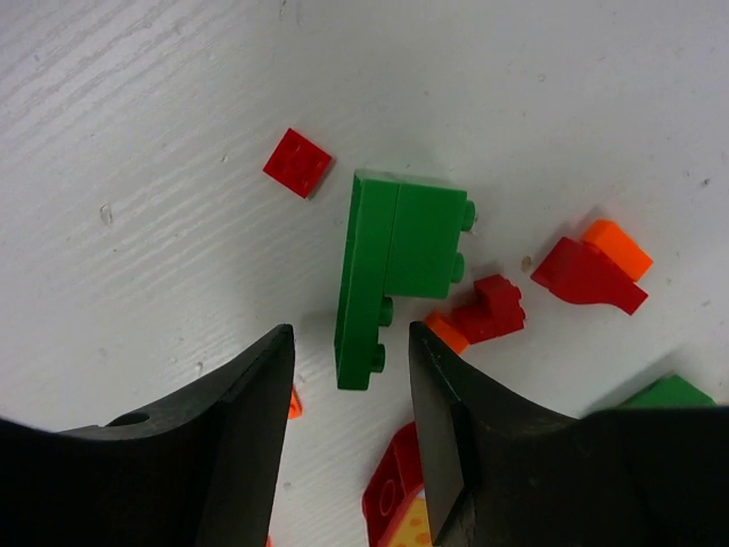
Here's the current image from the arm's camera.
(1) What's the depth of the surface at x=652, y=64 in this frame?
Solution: Seen from the camera, the surface at x=652, y=64 lies at a depth of 15 cm.
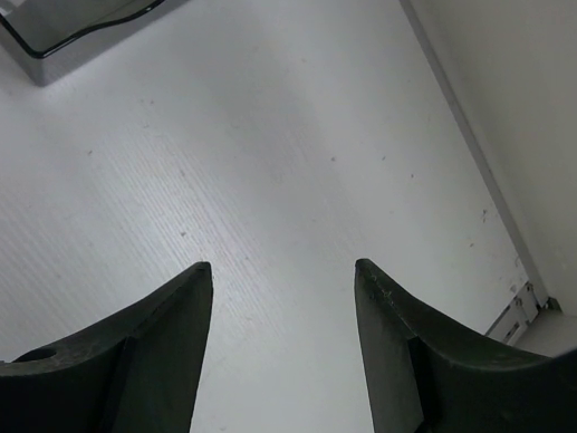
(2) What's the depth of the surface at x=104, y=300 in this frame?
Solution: Seen from the camera, the surface at x=104, y=300 lies at a depth of 31 cm.
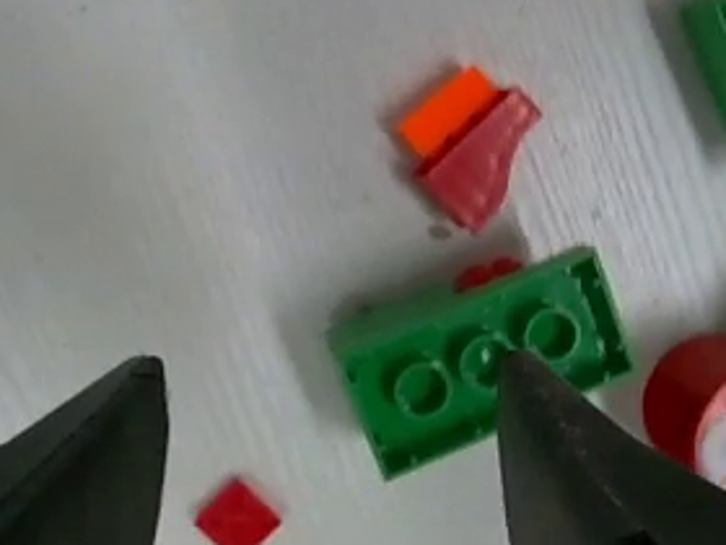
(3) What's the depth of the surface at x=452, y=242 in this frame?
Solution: Seen from the camera, the surface at x=452, y=242 lies at a depth of 26 cm.
